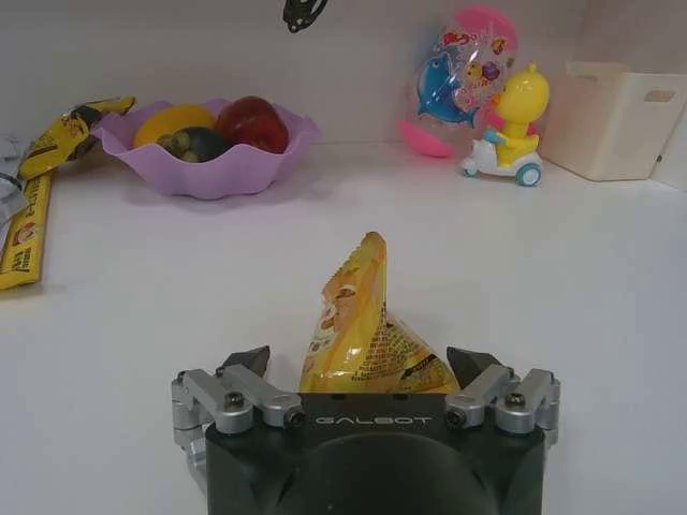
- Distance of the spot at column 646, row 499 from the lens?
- 16.8 cm
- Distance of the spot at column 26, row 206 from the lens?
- 33.8 cm
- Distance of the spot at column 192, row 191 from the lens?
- 37.7 cm
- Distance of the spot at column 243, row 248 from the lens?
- 32.2 cm
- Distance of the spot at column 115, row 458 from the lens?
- 17.3 cm
